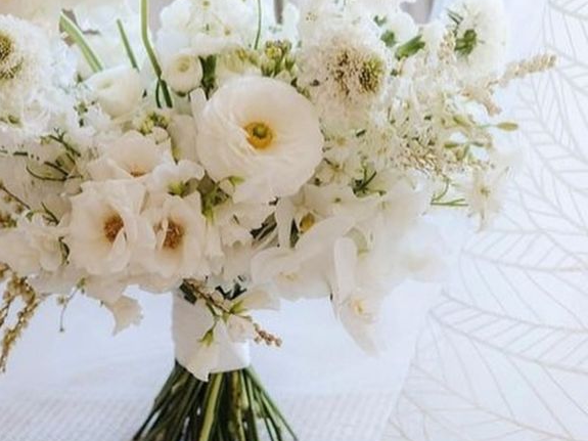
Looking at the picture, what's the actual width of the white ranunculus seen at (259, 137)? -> Something like 0.08 meters.
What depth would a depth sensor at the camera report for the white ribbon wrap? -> I'd estimate 1.39 meters.
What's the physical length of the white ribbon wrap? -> Roughly 0.06 meters.
